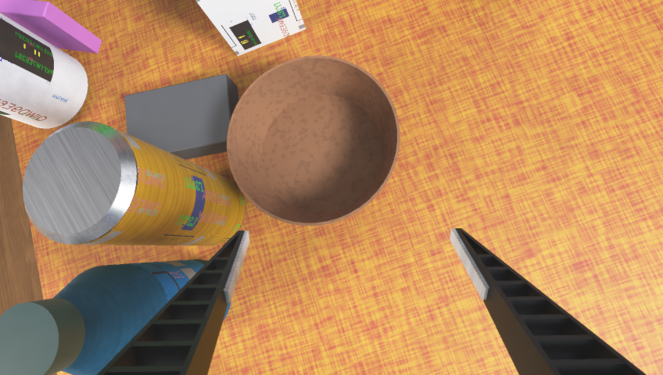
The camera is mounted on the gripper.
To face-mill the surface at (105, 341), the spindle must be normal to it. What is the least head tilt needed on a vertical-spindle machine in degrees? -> ~62°
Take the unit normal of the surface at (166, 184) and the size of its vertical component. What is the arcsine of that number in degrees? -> ~0°
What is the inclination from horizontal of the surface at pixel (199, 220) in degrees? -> ~90°
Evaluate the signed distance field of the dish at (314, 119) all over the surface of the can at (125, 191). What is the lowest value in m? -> ~0.011 metres
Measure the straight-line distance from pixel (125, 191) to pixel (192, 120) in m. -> ~0.132 metres
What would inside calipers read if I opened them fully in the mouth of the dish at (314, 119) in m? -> ~0.107 metres
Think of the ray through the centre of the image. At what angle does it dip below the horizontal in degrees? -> ~78°
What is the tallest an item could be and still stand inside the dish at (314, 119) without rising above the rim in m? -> ~0.037 metres
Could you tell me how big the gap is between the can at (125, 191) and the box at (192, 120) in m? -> ~0.017 metres
